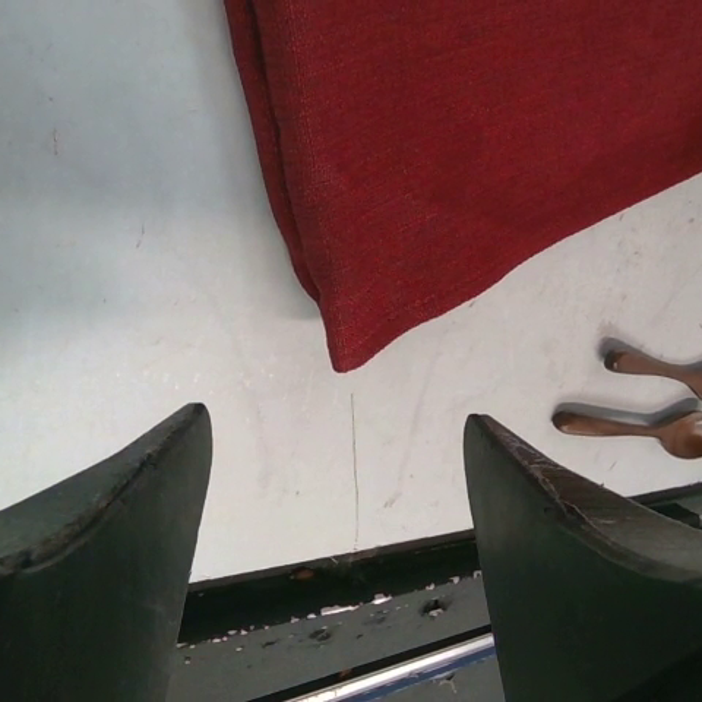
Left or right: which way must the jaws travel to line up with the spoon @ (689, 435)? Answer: Right
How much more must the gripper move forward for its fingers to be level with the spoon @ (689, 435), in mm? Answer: 121 mm
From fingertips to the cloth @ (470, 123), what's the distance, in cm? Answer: 11.8 cm
